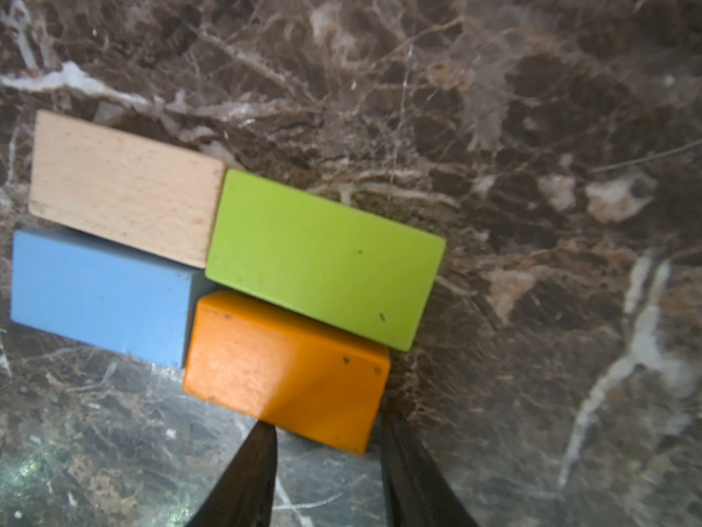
> Depth reading at the blue block @ (101, 292)?
3.5in.
> Measured only along the gripper's pointing direction, how far away from the fingertips is the bare wood block @ (123, 186)?
0.8in.
> With depth held fixed, what translation aligns the gripper with the bare wood block @ (123, 186)?
Left: 2.3in; up: 2.7in.
> need the TCP aimed at the blue block @ (101, 292), camera frame up or down?
Up.
> How far do the fingertips need to slide left or right to match up with the blue block @ (101, 292)?
Left: 2.8in.
